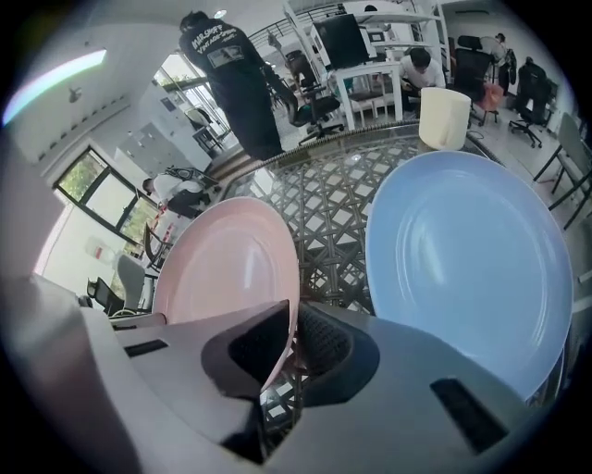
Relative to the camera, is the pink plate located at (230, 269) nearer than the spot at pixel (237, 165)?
Yes.
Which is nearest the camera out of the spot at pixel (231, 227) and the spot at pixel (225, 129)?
spot at pixel (231, 227)
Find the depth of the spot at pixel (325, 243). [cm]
18.0
